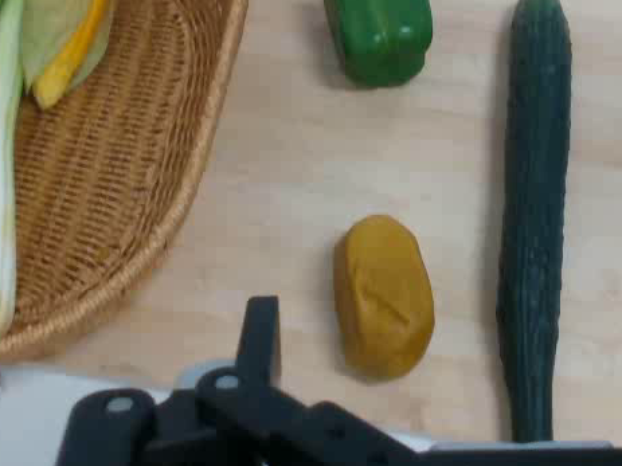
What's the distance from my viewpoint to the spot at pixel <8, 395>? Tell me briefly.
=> Around 0.450 meters.
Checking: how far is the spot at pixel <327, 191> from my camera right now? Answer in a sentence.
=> It's about 0.507 meters away.
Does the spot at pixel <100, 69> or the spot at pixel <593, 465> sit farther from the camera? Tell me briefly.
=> The spot at pixel <100, 69>, I'd say.
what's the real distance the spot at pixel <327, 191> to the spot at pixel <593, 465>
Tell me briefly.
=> Around 0.398 meters.
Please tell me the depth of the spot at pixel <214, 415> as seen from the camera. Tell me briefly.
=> Estimated at 0.131 meters.
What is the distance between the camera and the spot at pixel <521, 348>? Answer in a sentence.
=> The depth is 0.438 meters.
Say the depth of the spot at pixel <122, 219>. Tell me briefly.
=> Approximately 0.494 meters.
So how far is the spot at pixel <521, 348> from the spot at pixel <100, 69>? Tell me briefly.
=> About 0.326 meters.
